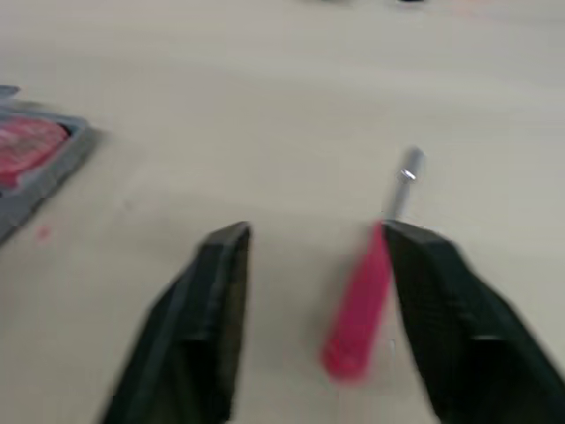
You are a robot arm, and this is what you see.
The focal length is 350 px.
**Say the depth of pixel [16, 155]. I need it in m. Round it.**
About 0.24m

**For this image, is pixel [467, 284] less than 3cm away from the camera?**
No

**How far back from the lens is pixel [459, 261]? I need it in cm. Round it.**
About 7cm

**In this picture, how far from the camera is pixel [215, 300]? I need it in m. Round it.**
About 0.06m

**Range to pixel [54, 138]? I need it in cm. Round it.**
About 25cm

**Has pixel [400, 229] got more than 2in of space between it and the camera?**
Yes

